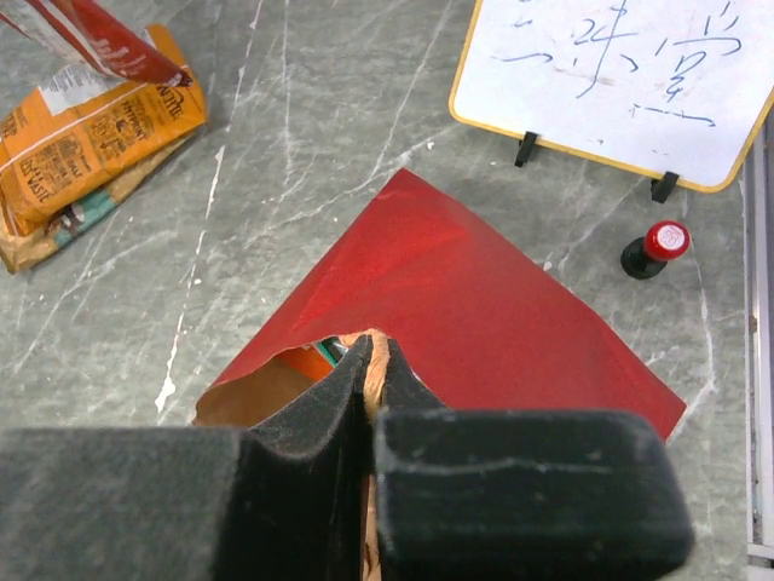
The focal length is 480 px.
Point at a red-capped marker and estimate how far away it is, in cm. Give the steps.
Position in the image: (665, 242)
Edges: (645, 236), (666, 263)
Apparent size = √((666 − 645)² + (263 − 236)²) = 34 px
Physical size ≈ 3.1 cm
Distance from the camera = focal length × physical size / apparent size = 480 × 3.1 / 34 = 43.8 cm
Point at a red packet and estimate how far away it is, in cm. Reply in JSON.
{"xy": [79, 30], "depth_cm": 44.6}
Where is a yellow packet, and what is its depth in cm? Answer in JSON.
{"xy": [85, 126], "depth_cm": 56.7}
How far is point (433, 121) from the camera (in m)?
0.564
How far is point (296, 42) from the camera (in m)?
0.617
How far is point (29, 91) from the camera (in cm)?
65.8
